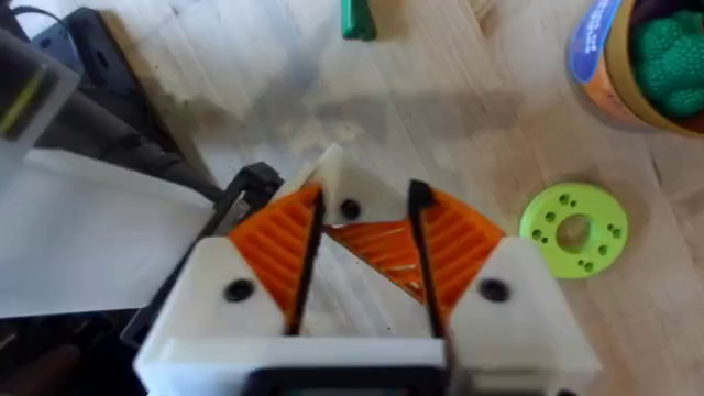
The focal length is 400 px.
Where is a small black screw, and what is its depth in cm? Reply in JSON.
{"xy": [495, 290], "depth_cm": 14.3}
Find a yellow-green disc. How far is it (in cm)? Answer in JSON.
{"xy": [570, 201], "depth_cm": 35.0}
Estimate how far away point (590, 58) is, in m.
0.29
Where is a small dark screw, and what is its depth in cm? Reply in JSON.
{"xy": [350, 209], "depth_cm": 20.6}
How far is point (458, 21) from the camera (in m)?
0.34
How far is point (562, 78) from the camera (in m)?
0.35
